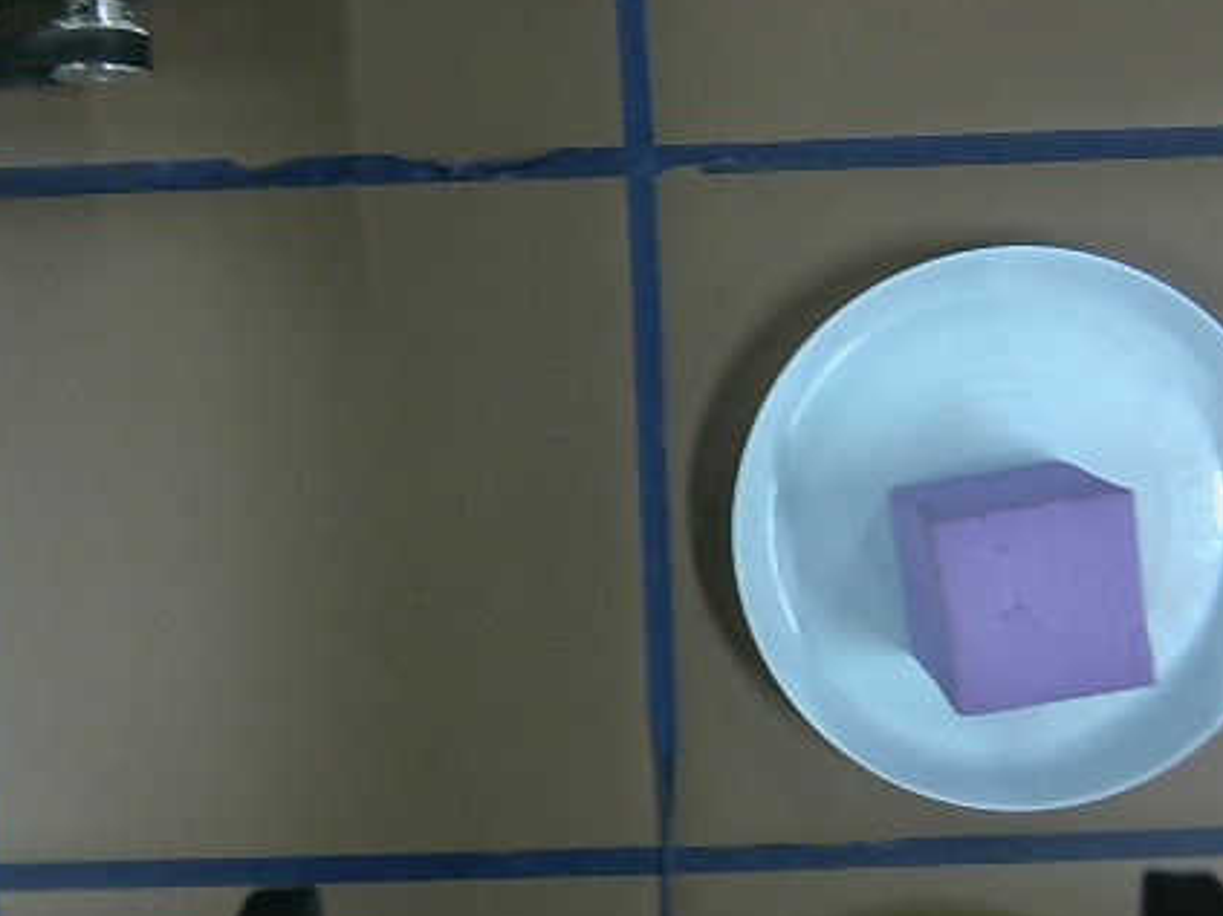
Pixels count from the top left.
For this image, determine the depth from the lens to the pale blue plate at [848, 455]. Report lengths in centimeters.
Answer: Depth: 45.2 cm.
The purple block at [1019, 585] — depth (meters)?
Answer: I'd say 0.403 m.
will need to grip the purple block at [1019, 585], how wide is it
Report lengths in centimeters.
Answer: Best guess: 7.3 cm.
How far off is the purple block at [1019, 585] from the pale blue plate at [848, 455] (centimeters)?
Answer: roughly 7.6 cm
